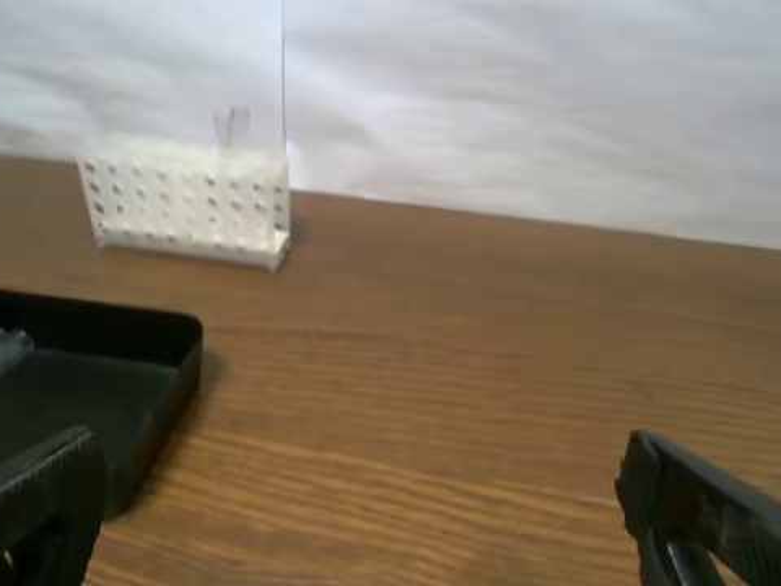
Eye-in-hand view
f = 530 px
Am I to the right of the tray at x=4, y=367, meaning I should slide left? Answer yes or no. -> yes
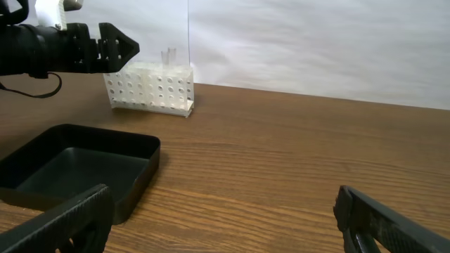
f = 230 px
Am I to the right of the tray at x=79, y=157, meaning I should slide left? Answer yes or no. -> yes
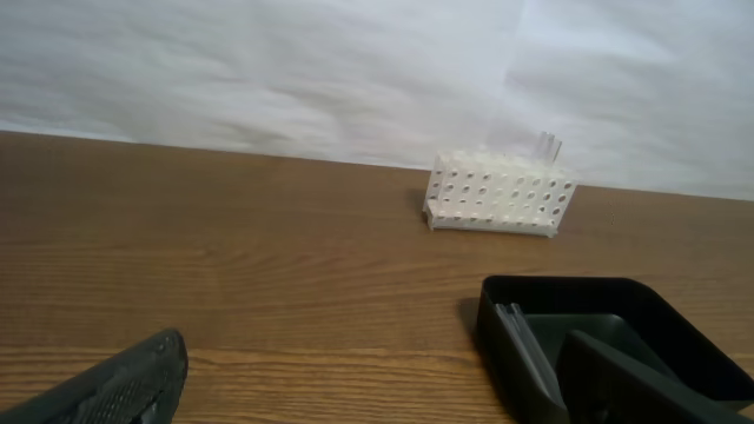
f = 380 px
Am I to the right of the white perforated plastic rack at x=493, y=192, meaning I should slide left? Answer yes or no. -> no
